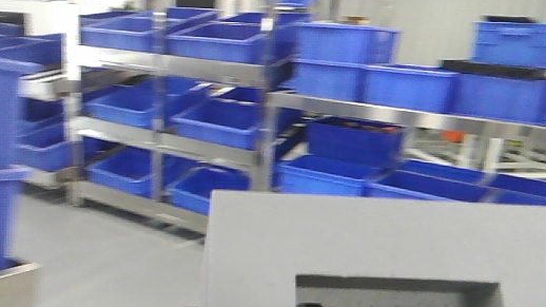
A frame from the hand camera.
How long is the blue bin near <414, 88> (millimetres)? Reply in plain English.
The object referred to as the blue bin near <414, 88> is roughly 359 millimetres long.
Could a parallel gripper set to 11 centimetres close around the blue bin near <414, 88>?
no
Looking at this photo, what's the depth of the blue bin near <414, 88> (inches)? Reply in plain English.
From where the picture was taken, the blue bin near <414, 88> is about 83.6 inches away.
